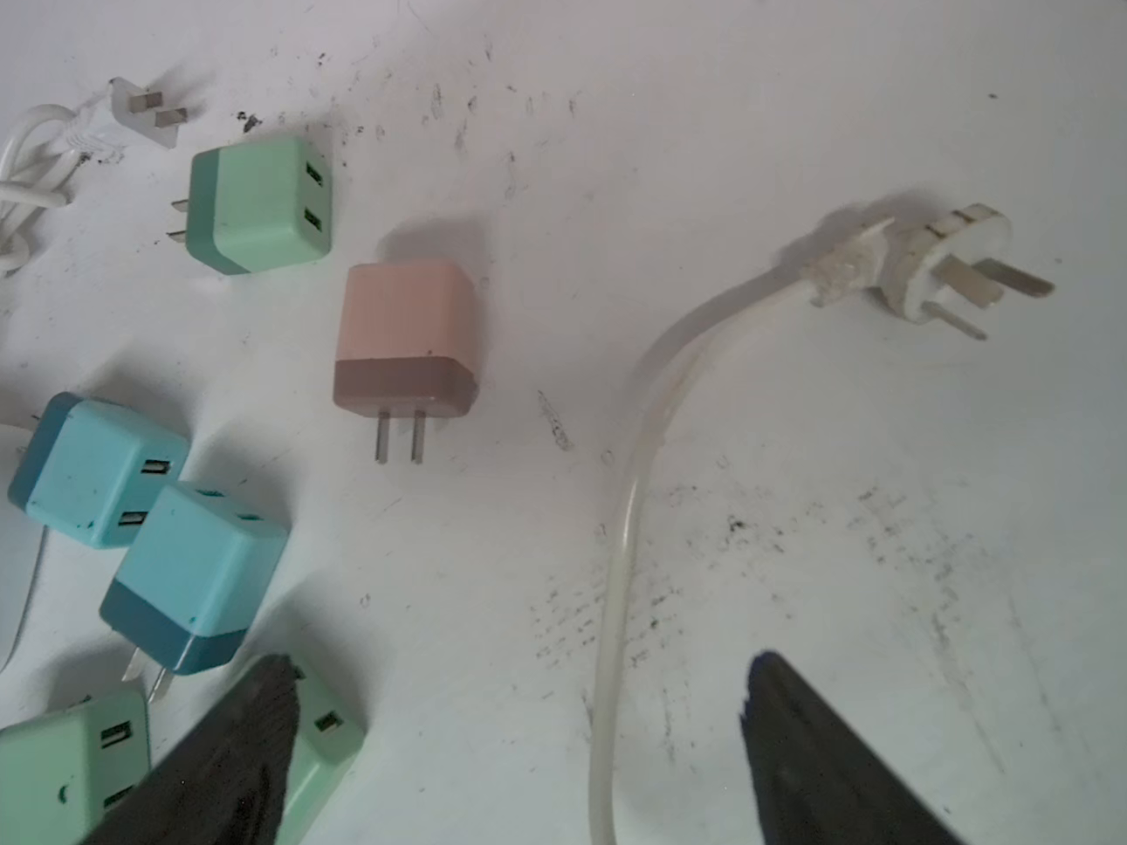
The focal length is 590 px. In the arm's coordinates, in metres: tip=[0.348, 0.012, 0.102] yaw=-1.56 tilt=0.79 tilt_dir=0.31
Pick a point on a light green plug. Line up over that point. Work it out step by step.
Light green plug: at (49, 772)
Spot straight below the gripper: (599, 608)
Offset right in the image ≈ -0.167 m
Offset up in the image ≈ -0.045 m
Image right, in the arm's axes = (cos(yaw), sin(yaw)) = (cos(-1.56), sin(-1.56)) = (0.011, -1.000)
Image up, in the arm's axes = (-sin(yaw), cos(yaw)) = (1.000, 0.011)
Move = offset right × image right + offset up × image up = -0.167 × (0.011, -1.000) + (-0.045) × (1.000, 0.011) = (-0.047, 0.167) m
Target = tip + move = (0.348, 0.012) + (-0.047, 0.167) = (0.301, 0.179) m
Distance to move = √((-0.047)² + 0.167²) = 0.173 m
Lined up before the move (within 0.02 m)? 0.173 ≥ 0.02, so no
